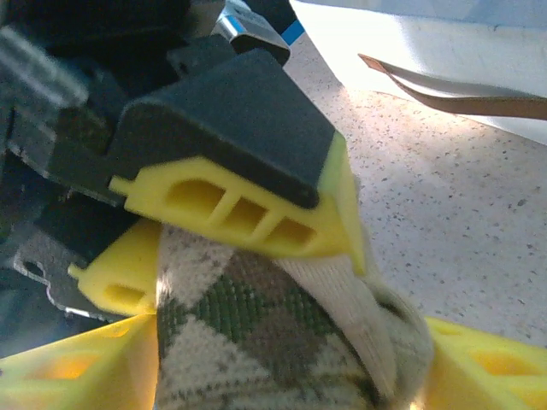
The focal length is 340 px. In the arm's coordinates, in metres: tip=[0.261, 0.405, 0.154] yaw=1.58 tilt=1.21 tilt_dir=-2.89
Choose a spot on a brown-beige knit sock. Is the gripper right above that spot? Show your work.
Brown-beige knit sock: at (261, 333)
Going straight down, the gripper lands at: (279, 332)
Offset right in the image ≈ 0.012 m (measured parallel to the ground, though from here the point appears left of the landing spot)
Offset up in the image ≈ -0.009 m
Image right, in the arm's axes = (cos(yaw), sin(yaw)) = (cos(1.58), sin(1.58)) = (-0.009, 1.000)
Image up, in the arm's axes = (-sin(yaw), cos(yaw)) = (-1.000, -0.009)
Move = offset right · image right + offset up · image up = 0.012 · (-0.009, 1.000) + (-0.009) · (-1.000, -0.009) = (0.009, 0.012) m
Target = tip + move = (0.261, 0.405) + (0.009, 0.012) = (0.270, 0.417) m
Distance to move = √(0.009² + 0.012²) = 0.015 m
Lined up (within 0.02 m)? 0.015 < 0.02, so yes
